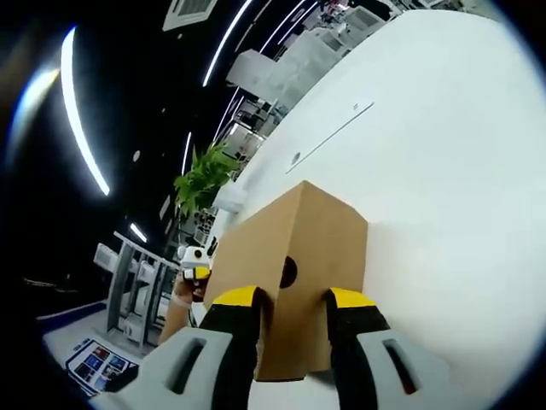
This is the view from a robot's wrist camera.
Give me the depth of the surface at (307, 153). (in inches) 17.8 in.
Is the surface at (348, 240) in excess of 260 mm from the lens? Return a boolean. False
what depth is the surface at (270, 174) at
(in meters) 0.647 m.
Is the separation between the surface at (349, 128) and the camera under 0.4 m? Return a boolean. True
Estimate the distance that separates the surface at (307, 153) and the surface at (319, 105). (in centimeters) 23.8 cm.
